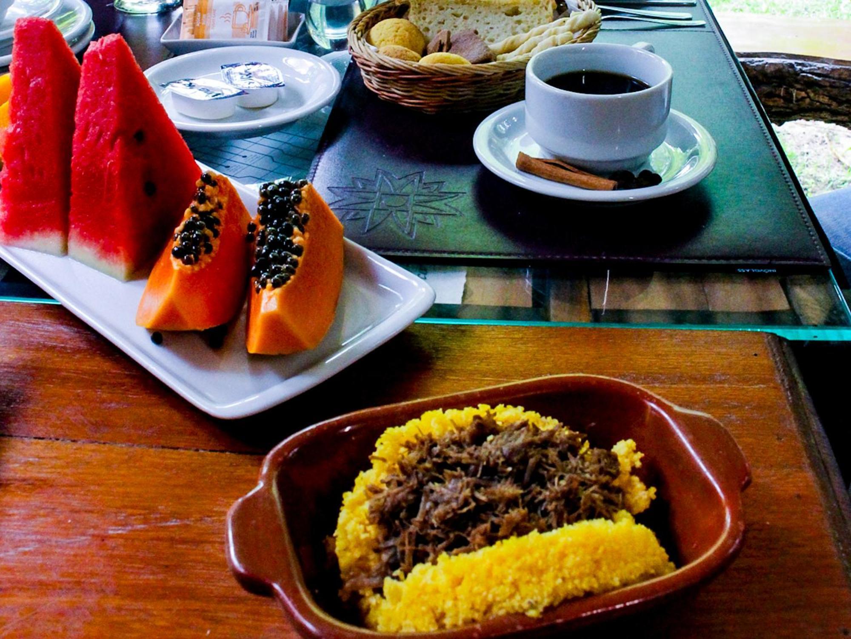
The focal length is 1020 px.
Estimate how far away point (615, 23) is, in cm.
92.2
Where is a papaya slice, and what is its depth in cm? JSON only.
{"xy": [292, 270], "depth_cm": 52.1}
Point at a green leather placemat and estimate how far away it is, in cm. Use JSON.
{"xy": [503, 220], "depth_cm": 62.9}
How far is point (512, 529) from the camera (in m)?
0.414
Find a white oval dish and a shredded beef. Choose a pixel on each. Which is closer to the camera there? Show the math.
White oval dish: pixel (665, 161), depth ≈ 67.1 cm
Shredded beef: pixel (486, 493), depth ≈ 42.6 cm
Depths: 42.6 < 67.1
Answer: shredded beef
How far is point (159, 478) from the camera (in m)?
0.486
